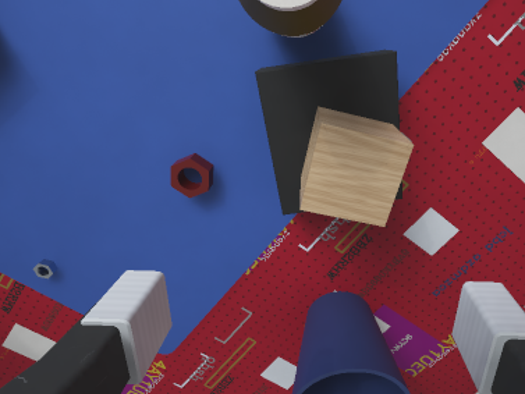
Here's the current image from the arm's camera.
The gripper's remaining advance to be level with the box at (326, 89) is 12.9cm.
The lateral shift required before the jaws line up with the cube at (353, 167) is 1.8cm to the right.
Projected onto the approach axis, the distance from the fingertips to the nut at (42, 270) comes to 15.5cm.
